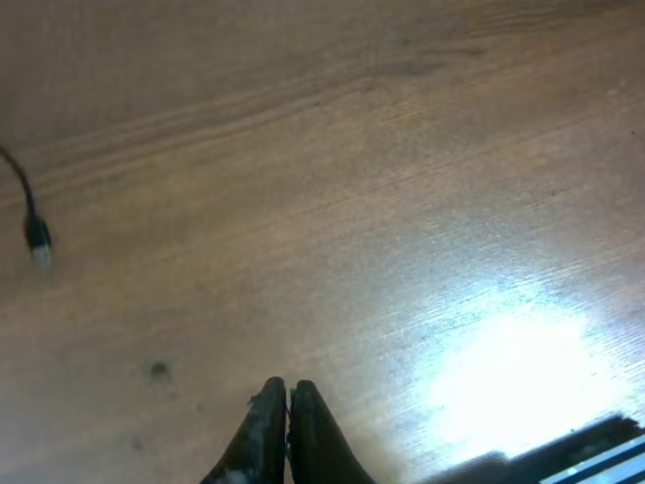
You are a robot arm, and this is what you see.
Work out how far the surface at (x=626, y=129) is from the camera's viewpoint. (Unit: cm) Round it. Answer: 37 centimeters.
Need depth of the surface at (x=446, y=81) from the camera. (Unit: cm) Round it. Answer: 35 centimeters.
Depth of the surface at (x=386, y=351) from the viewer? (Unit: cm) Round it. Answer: 34 centimeters.
